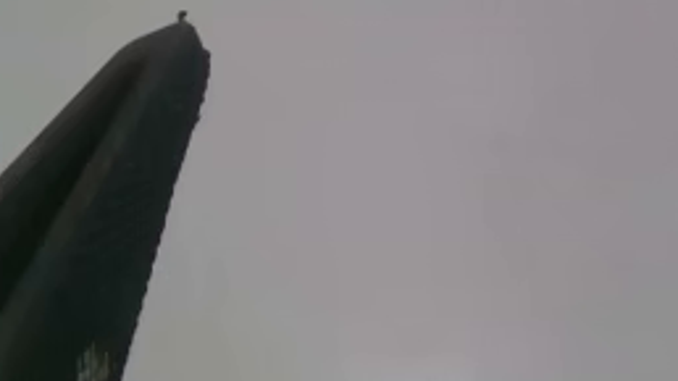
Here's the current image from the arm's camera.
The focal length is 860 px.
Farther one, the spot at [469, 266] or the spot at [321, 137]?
spot at [321, 137]

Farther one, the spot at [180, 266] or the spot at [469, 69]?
spot at [469, 69]

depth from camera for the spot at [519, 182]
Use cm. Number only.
29.0

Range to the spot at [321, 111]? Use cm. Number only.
31.8

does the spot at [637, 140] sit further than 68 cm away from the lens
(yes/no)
no

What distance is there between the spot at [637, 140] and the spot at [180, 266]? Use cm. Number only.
16.3

